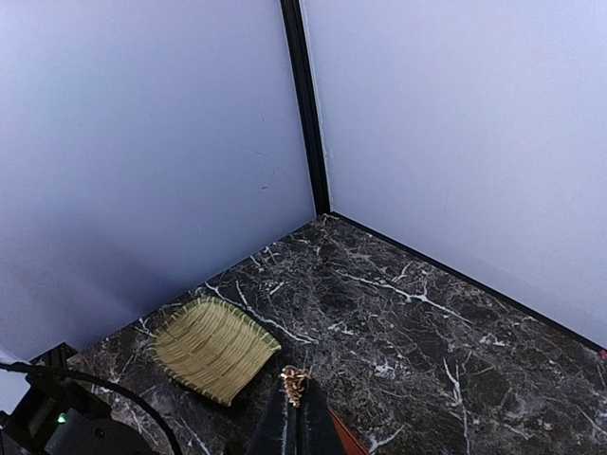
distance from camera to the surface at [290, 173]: 78.8 cm.
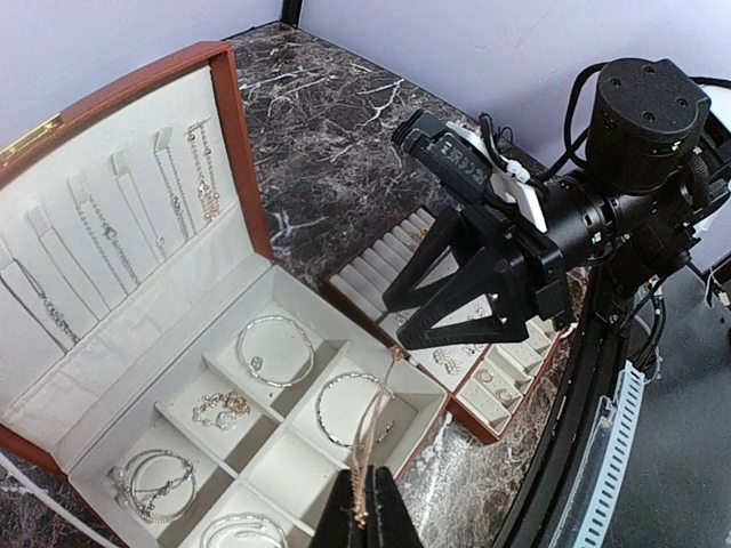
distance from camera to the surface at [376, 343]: 28.5 cm.
